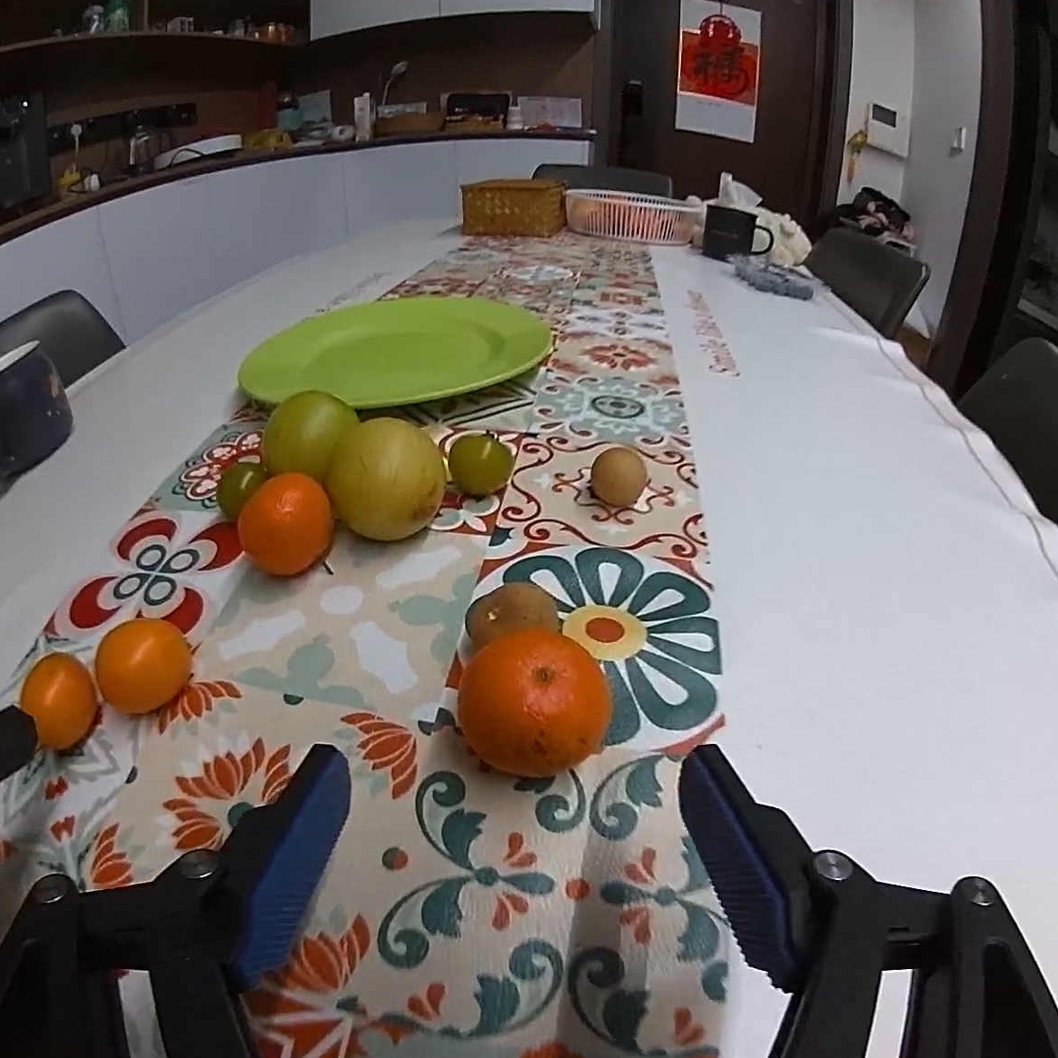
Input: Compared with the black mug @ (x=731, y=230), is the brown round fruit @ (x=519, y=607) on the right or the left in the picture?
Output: left
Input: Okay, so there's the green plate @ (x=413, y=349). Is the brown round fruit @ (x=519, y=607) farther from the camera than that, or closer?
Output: closer
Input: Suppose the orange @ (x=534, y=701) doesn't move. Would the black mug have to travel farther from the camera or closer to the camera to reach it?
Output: closer
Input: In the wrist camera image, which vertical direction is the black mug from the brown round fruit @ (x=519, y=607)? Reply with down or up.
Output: up
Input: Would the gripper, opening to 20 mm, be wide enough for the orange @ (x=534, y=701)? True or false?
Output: false
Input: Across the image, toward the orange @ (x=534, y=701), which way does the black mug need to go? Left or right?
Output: left
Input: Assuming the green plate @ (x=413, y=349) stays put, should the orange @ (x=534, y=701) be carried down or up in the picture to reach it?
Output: up
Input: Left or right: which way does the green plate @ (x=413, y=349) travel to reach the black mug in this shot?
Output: right
